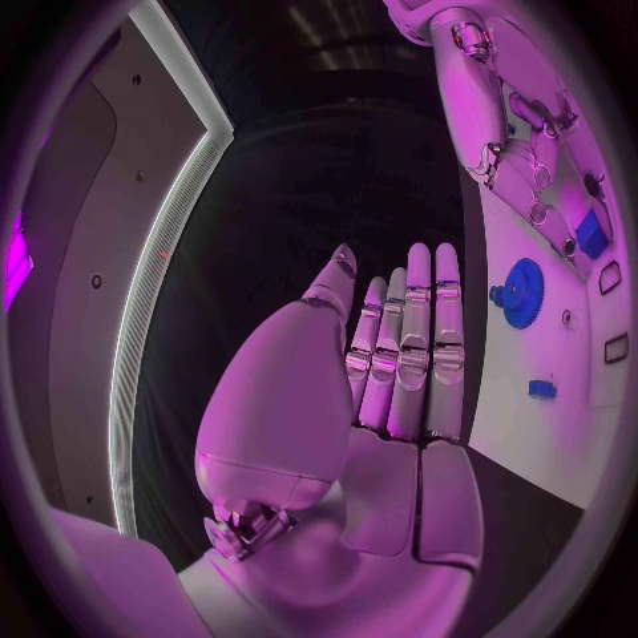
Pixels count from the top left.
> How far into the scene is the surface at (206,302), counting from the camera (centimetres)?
The surface at (206,302) sits 71.2cm from the camera.
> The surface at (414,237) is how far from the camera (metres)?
The distance from the camera to the surface at (414,237) is 0.504m.
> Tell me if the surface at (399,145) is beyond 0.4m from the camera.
Yep
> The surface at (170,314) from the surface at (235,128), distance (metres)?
The distance from the surface at (170,314) to the surface at (235,128) is 1.407m.
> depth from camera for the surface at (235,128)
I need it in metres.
The surface at (235,128) sits 1.168m from the camera.
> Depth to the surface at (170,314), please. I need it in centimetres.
The camera sees the surface at (170,314) at a depth of 79.3cm.
